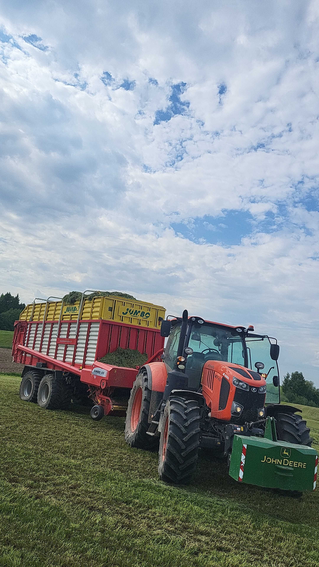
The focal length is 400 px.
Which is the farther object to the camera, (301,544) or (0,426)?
(0,426)

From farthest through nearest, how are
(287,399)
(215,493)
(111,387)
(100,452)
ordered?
(287,399) → (111,387) → (100,452) → (215,493)

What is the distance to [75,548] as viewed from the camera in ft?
10.7

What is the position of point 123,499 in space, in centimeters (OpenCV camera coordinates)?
(-40, 239, 445)

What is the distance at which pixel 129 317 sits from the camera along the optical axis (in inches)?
394

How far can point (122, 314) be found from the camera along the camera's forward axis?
987 cm

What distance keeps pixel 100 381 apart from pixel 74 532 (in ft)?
16.9

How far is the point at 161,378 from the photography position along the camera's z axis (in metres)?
6.91

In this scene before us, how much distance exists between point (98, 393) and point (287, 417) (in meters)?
4.60

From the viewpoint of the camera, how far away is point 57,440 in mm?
6930

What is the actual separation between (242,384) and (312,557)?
2161mm

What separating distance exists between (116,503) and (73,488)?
602 mm

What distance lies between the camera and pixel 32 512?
149 inches

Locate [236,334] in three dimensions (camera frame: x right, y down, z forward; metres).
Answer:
(1.34, 0.87, 6.94)

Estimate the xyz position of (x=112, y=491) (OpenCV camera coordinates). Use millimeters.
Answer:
(-545, 2404, 4637)

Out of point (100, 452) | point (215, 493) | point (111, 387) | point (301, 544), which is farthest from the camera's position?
point (111, 387)

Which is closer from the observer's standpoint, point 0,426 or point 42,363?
point 0,426

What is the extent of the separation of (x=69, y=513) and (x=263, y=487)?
3342mm

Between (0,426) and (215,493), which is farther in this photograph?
(0,426)

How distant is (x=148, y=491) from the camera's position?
4824 millimetres

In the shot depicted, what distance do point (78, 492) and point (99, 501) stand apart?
327 mm

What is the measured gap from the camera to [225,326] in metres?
6.87

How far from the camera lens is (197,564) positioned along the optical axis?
3357mm
